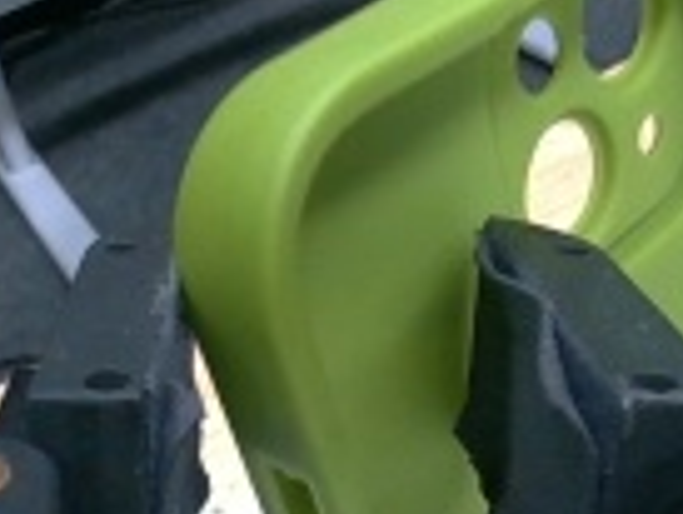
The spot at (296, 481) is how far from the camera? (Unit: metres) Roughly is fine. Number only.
0.10

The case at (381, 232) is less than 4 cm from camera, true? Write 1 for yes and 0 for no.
0

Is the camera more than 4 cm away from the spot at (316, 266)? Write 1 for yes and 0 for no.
1

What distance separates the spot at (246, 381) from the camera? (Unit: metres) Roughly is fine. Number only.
0.09

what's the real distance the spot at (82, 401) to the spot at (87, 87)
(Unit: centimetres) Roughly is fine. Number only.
182

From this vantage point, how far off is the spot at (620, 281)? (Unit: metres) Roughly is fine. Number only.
0.10

